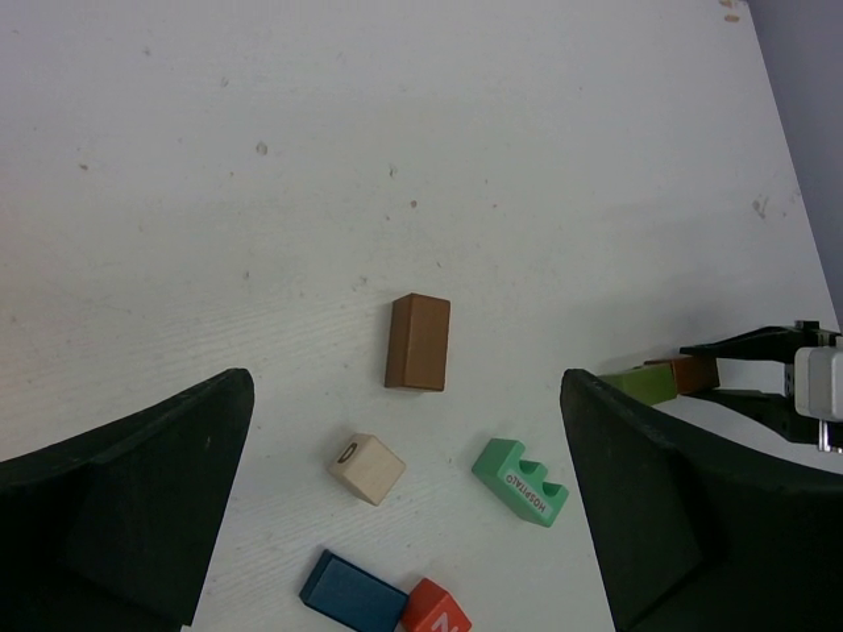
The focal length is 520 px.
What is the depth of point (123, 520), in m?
0.09
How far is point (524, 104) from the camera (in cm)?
43.6
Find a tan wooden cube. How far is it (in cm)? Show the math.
Position in the image: (366, 466)
Edge pixels: (344, 448), (391, 488)
Apparent size = √((391 - 344)² + (488 - 448)²) = 62 px
Actual size ≈ 3.7 cm
Distance = focal length · actual size / apparent size = 520 · 3.7 / 62 = 31.0 cm
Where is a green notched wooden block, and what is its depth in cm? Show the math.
Position in the image: (520, 481)
Edge pixels: (485, 447), (557, 515)
Apparent size = √((557 - 485)² + (515 - 447)²) = 99 px
Actual size ≈ 6.7 cm
Distance = focal length · actual size / apparent size = 520 · 6.7 / 99 = 35.2 cm
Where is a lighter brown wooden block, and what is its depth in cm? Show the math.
Position in the image: (419, 342)
Edge pixels: (414, 388), (422, 295)
Apparent size = √((422 - 414)² + (388 - 295)²) = 93 px
Actual size ≈ 6.0 cm
Distance = focal length · actual size / apparent size = 520 · 6.0 / 93 = 33.5 cm
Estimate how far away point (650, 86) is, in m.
0.52
